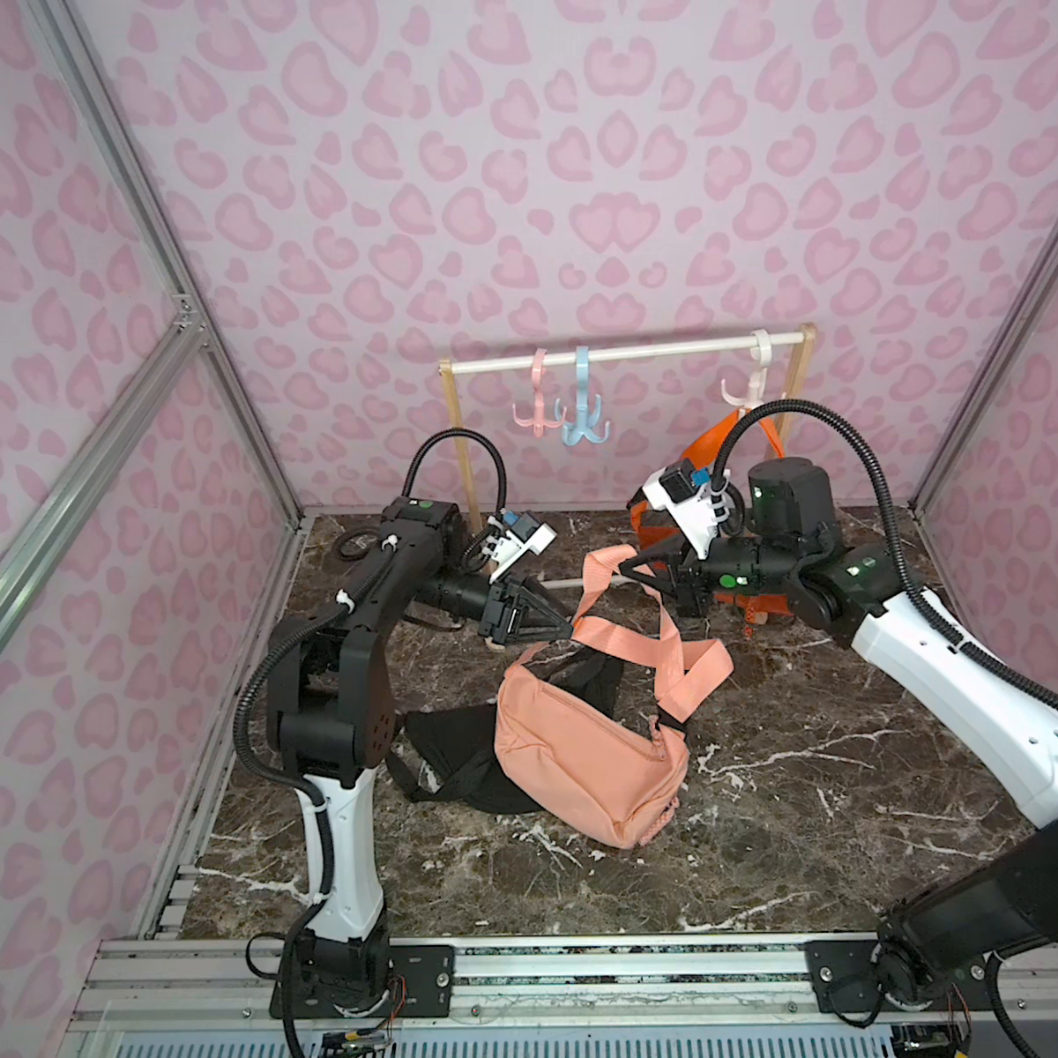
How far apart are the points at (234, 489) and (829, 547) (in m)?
0.946
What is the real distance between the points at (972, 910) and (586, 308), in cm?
85.6
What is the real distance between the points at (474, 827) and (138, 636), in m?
0.504
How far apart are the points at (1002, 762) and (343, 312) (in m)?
0.971
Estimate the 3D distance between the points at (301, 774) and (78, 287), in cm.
62.4
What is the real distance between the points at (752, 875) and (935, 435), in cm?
80.5
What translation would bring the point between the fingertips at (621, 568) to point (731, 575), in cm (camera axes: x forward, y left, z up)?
-8.5, -10.0, -0.6
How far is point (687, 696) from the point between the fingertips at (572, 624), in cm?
16.0
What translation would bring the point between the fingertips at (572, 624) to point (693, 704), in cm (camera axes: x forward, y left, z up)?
0.0, -14.3, -9.4
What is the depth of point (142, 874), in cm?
86.1
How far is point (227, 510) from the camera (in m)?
1.074
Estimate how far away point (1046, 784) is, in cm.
43.4
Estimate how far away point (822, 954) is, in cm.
76.2
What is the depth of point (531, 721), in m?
0.882
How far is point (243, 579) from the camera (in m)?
1.127
